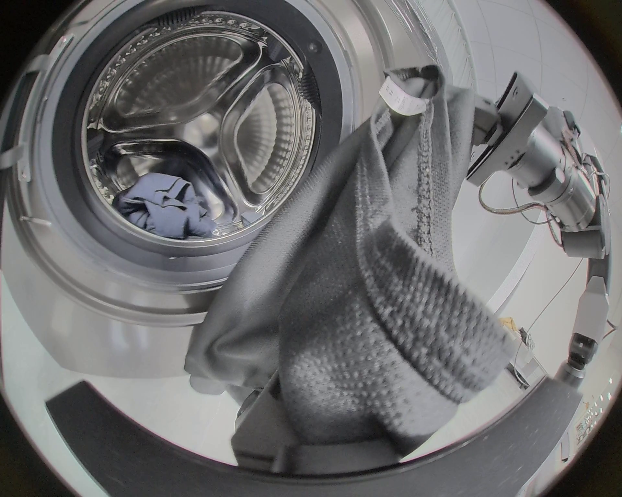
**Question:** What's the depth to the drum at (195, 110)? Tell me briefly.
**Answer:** It's 238 mm away.

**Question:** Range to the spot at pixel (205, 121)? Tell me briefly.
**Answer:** The spot at pixel (205, 121) sits about 263 mm away.

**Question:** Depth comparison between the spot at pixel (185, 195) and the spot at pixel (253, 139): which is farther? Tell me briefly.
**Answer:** That would be the spot at pixel (253, 139).

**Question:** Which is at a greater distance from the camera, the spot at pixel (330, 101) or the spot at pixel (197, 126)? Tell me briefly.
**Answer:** The spot at pixel (197, 126), I'd say.

